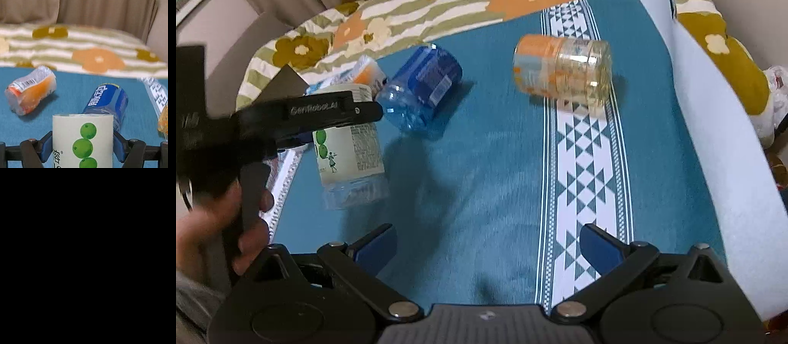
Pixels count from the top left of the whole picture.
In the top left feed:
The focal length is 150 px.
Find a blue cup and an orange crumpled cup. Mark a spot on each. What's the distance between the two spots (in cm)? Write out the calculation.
Blue cup: at (107, 101), depth: about 22.3 cm
Orange crumpled cup: at (31, 91), depth: about 22.8 cm
Offset in the image plane: about 11.9 cm
Depth offset = 22.8 - 22.3 = 0.5 cm
Distance = sqrt(offset in the image plane^2 + depth offset^2) = sqrt(11.9^2 + 0.5^2) = 11.9 cm
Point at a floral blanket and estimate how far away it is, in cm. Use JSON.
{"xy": [66, 46], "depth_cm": 83.6}
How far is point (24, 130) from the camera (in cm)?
23.2
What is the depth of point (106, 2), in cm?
106.9
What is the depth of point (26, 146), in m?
0.091
